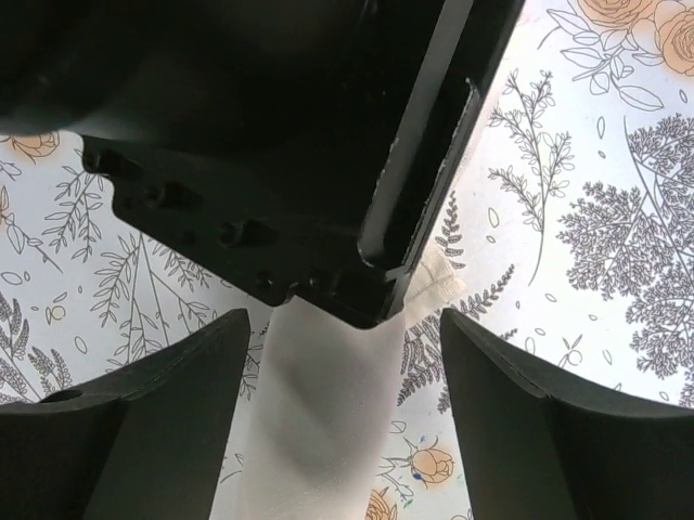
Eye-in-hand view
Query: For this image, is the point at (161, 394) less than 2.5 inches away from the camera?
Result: No
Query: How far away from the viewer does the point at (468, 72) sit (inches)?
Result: Roughly 2.7 inches.
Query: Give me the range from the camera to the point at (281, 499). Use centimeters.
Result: It's 17.5 centimeters away.
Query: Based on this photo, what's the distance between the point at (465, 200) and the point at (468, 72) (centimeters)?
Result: The distance is about 11.4 centimeters.
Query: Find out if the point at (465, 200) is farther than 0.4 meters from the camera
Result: No
